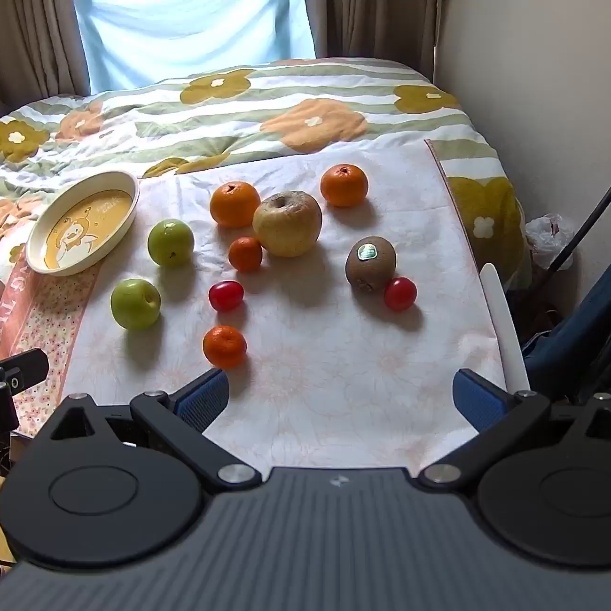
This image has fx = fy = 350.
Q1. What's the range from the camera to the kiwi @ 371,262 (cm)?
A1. ~32.8 cm.

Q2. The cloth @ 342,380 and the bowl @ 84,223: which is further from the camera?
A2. The bowl.

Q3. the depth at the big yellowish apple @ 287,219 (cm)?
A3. ~33.3 cm.

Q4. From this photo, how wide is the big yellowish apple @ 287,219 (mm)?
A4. ~70 mm.

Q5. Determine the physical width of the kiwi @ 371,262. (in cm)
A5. ~4.8 cm.

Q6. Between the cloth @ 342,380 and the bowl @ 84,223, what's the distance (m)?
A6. ~0.425 m.

